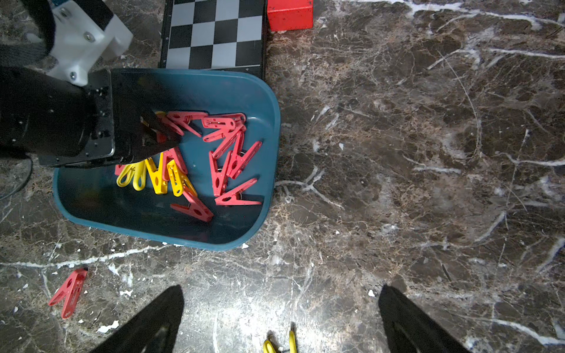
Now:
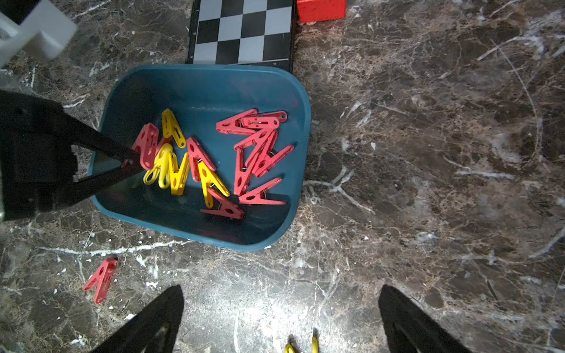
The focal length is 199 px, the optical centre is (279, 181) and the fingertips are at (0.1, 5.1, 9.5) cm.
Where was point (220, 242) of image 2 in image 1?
[195, 242]
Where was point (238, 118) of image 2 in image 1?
[212, 121]
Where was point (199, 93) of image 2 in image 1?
[173, 96]
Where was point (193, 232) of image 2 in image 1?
[169, 235]
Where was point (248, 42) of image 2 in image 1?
[221, 48]
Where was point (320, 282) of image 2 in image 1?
[296, 277]
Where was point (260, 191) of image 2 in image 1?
[236, 192]
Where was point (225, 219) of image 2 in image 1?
[199, 220]
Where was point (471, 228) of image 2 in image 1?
[427, 218]
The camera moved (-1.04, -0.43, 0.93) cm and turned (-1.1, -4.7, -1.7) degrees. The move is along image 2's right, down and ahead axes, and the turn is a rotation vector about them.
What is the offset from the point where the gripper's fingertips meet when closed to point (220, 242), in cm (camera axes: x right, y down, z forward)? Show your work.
Match in image 1: (195, 242)
Lens distortion: small
Corrected for the turn = (195, 242) rotated by (1.1, 4.7, 1.7) degrees = (212, 234)
Shift in x = 212 - 220 = -8 px, too small to triangulate
Estimated depth ≈ 17.8 cm
Right of the camera ≈ -5.2 cm
Down from the camera ≈ 5.1 cm
From the fingertips = (right, down, depth) - fingertips = (-5.2, 5.1, 17.8) - (0.1, 5.1, 9.5) = (-5.3, 0.0, 8.3) cm
Would closing now pinch that exact spot? no
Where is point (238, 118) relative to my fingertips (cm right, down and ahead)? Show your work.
Match in image 1: (212, 121)
Lens distortion: small
Corrected for the turn = (212, 121) rotated by (1.1, 4.7, 1.7) degrees = (231, 117)
Shift in x = 231 - 238 = -7 px, too small to triangulate
Estimated depth ≈ 25.3 cm
Right of the camera ≈ -5.2 cm
Down from the camera ≈ -7.5 cm
From the fingertips = (right, down, depth) - fingertips = (-5.2, -7.5, 25.3) - (0.1, 5.1, 9.5) = (-5.3, -12.6, 15.8) cm
Would closing now pinch that exact spot? no
